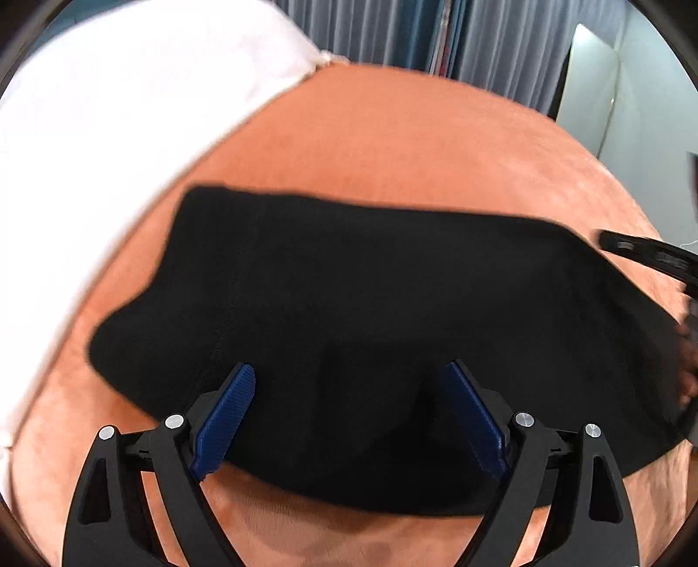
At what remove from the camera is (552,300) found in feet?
0.49

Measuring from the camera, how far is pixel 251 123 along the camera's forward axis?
328 mm

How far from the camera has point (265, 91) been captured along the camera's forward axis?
1.426 ft

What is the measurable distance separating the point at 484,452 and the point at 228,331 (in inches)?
5.08

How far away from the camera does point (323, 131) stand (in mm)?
302

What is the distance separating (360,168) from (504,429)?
247 millimetres

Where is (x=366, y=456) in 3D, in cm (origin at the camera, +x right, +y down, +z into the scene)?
(0.7, 7.2, 10.2)

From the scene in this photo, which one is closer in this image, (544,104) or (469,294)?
(469,294)

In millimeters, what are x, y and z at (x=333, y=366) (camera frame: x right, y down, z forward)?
(-8, 35, 125)

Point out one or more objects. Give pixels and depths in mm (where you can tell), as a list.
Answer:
- orange bed cover (414, 144): 296 mm
- black pants (371, 287): 147 mm
- white sheet (109, 109)

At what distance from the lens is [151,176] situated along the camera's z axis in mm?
224

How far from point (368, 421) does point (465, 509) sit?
0.218 ft

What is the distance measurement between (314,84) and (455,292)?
2.128ft

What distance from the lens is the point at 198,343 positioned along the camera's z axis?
0.13 m

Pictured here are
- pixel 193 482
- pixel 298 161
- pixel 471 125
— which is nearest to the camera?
pixel 193 482

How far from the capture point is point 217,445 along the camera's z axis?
0.07 metres

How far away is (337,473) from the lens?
0.317ft

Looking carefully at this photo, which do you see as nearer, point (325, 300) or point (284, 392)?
point (284, 392)
